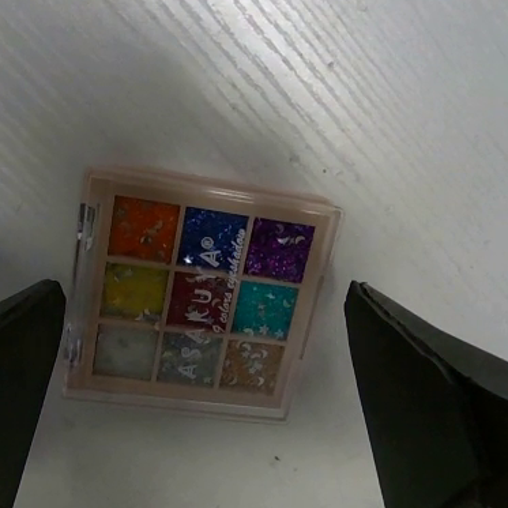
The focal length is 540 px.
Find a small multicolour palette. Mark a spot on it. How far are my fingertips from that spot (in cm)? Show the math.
Where the fingertips would meet: pixel (203, 295), depth ≈ 14.9 cm
Small multicolour palette: pixel (200, 271), depth ≈ 15.6 cm
Ahead = object depth − fingertip depth = 15.6 − 14.9 = 0.7 cm
Right of the fingertips ≈ -0.1 cm
Down from the fingertips ≈ -0.6 cm
Straight-line distance = √(ahead² + right² + down²) = √(0.7² + (-0.1)² + (-0.6)²) = 0.9 cm
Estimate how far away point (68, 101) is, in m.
0.138
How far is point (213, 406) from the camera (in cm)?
17.1
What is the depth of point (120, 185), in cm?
14.5
